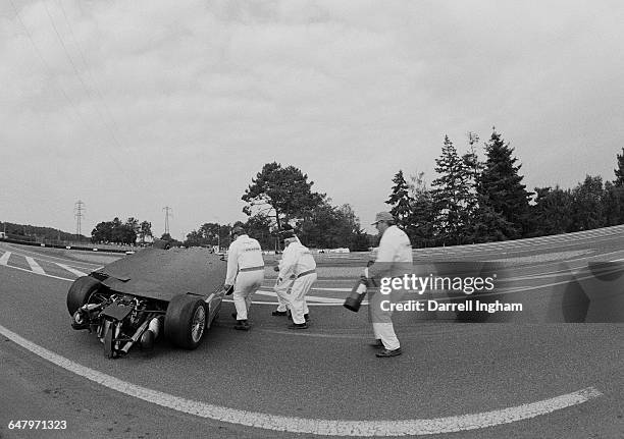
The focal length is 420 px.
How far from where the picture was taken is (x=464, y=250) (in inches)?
1373

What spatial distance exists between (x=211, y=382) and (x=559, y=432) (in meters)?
3.10

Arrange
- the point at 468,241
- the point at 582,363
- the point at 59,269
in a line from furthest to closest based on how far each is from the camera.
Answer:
the point at 468,241
the point at 59,269
the point at 582,363

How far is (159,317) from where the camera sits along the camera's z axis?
5285 mm

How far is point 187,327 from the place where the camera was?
201 inches

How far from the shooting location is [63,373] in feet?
14.4

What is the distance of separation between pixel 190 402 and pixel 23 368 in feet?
7.25

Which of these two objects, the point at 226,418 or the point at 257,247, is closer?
the point at 226,418

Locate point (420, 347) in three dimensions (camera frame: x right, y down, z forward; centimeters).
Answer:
(143, 170, 549)

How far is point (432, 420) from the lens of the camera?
11.0ft

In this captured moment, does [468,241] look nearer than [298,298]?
No

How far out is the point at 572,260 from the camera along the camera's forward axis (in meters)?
20.1

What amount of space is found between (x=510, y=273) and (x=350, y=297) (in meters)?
10.8

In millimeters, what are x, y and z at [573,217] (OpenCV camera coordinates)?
(39001, -304, 61938)

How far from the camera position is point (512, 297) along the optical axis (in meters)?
8.90

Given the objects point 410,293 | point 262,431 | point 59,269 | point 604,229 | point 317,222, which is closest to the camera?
point 262,431

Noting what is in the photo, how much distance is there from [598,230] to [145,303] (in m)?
42.9

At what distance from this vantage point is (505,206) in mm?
54406

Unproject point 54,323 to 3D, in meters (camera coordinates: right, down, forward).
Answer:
(-4.18, 1.69, 6.75)

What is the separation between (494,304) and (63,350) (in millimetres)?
6874

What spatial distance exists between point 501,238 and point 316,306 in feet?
159

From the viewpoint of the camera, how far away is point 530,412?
344 centimetres
